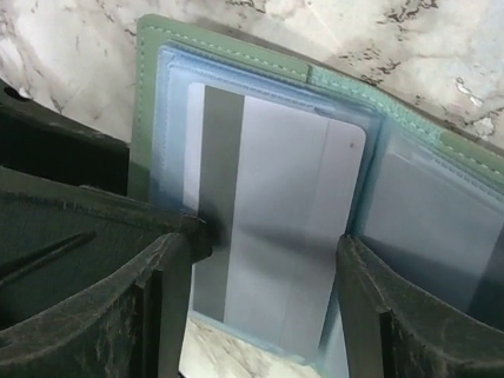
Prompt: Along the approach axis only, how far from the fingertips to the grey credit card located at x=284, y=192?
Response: That'd be 1.3 centimeters.

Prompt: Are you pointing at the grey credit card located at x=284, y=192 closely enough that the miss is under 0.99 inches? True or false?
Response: true

